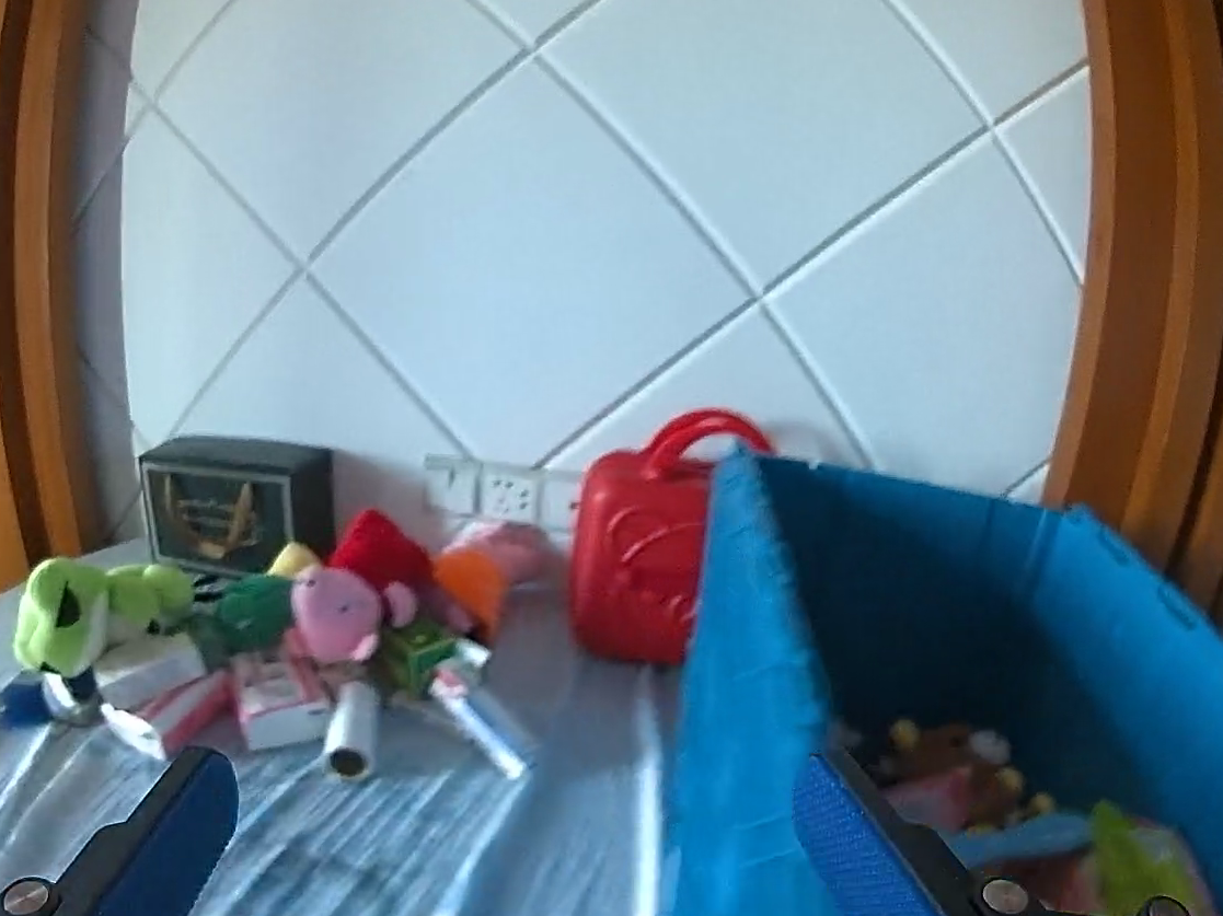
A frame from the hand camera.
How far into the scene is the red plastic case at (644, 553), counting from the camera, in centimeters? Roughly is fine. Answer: 71 cm
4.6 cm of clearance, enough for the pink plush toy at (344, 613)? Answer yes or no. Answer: no
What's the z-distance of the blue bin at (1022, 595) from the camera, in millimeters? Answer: 561 mm
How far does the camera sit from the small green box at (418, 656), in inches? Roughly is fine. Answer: 26 in
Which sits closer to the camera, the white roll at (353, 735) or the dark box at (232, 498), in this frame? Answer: the white roll
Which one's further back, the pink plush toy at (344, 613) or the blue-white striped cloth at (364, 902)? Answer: the pink plush toy
